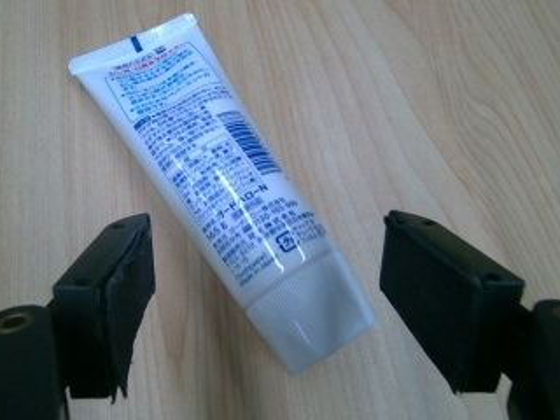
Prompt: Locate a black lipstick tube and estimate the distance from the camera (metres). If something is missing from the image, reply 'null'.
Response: null

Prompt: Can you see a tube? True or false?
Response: True.

